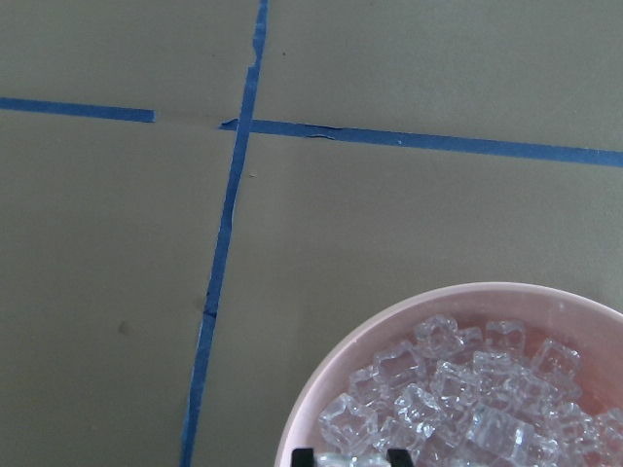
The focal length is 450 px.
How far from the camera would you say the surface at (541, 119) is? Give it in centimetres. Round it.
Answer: About 31 centimetres from the camera.
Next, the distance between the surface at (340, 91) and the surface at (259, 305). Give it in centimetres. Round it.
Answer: ~17 centimetres
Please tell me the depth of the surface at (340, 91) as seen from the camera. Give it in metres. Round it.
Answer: The surface at (340, 91) sits about 0.33 metres away.
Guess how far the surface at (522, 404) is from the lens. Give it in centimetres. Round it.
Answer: Looks like 24 centimetres.
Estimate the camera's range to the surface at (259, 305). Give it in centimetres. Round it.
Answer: 31 centimetres, roughly.
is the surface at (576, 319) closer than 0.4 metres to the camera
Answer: yes
